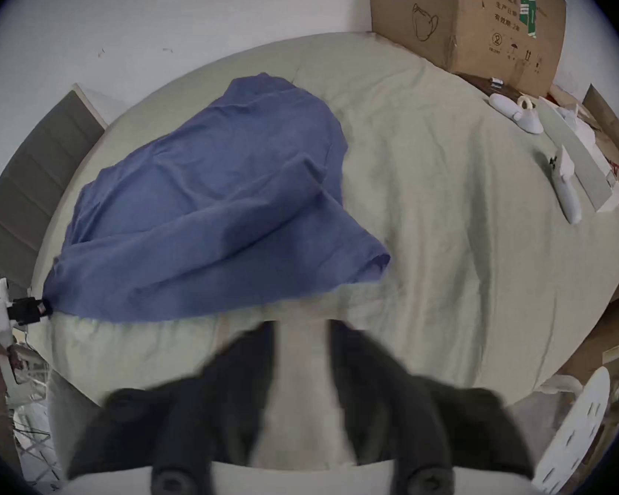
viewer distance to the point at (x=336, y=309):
161 millimetres.
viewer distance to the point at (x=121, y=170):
312 millimetres.
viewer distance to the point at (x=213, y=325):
167 millimetres.
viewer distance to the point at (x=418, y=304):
151 millimetres.
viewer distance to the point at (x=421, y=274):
161 millimetres.
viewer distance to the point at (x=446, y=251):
164 millimetres.
